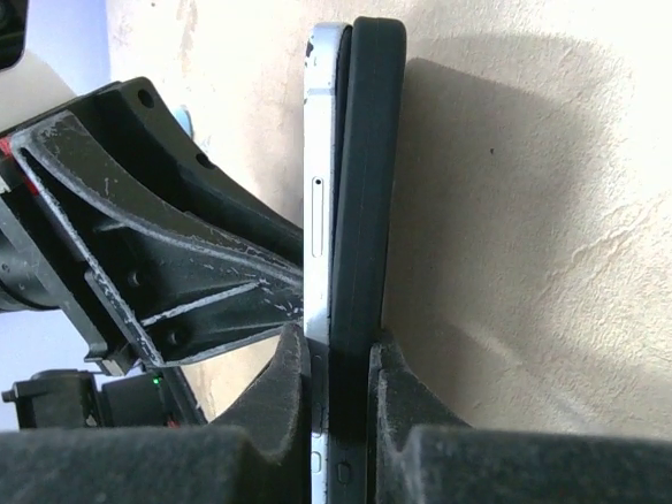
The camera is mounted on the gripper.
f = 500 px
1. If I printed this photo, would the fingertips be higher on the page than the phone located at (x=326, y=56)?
No.
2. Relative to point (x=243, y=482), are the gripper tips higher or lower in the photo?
The gripper tips are higher in the photo.
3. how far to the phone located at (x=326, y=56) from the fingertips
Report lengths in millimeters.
The fingertips are 76 millimeters from the phone located at (x=326, y=56).
